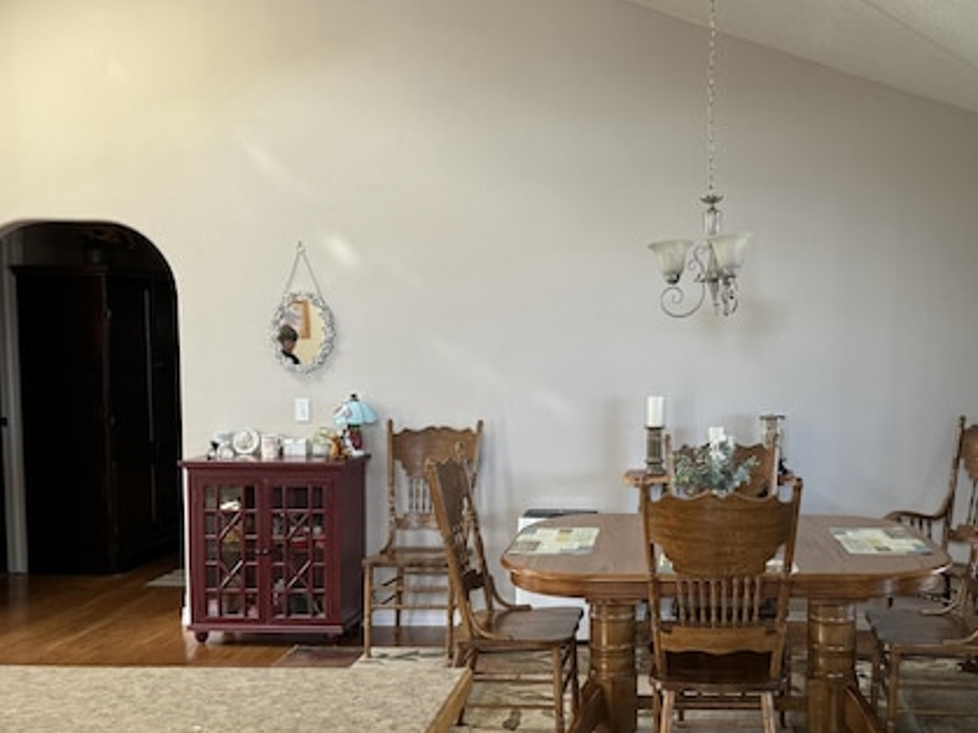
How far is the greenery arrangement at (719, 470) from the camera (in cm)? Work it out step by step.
Edge pixels: (673, 467), (756, 464)
Physical span ≈ 28.8 cm
Span in the image = √((756 - 673)² + (467 - 464)²) = 83 px
Focal length ≈ 1140 px
Distance = focal length × physical span / span in the image = 1140 × 28.8 / 83 = 395.6 cm
